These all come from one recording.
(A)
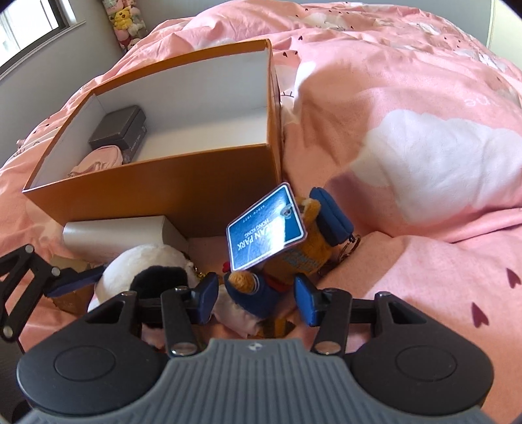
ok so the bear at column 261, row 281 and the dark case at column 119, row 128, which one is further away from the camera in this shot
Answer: The dark case
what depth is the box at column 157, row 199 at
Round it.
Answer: Approx. 19 centimetres
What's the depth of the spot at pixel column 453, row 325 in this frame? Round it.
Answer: Approx. 8 centimetres
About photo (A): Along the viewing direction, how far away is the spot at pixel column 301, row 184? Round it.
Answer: Approx. 24 centimetres
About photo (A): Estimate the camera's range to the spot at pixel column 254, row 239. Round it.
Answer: Approx. 15 centimetres
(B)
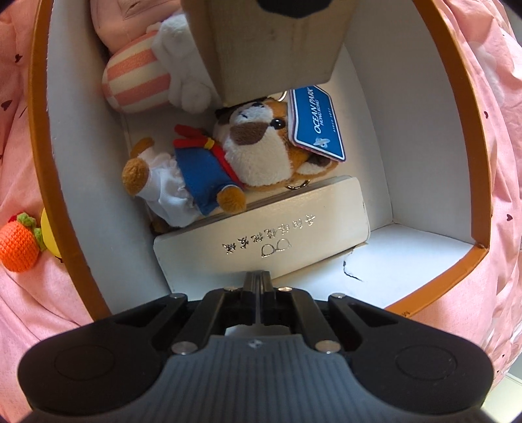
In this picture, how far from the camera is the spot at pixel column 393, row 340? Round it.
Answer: Approx. 6 centimetres
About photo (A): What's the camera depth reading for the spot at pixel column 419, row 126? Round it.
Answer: Approx. 16 centimetres
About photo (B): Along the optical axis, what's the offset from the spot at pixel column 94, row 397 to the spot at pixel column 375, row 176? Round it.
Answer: Approx. 16 centimetres
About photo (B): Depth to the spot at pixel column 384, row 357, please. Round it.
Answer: Approx. 5 centimetres
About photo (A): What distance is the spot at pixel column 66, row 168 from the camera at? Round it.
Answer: Approx. 26 centimetres
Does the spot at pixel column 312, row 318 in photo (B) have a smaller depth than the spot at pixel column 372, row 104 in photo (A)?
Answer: Yes
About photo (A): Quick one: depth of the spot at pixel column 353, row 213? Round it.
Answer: Approx. 20 centimetres
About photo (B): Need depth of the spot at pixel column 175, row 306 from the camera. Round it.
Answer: Approx. 8 centimetres
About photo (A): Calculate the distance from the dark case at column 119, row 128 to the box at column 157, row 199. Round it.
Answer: Approx. 19 centimetres
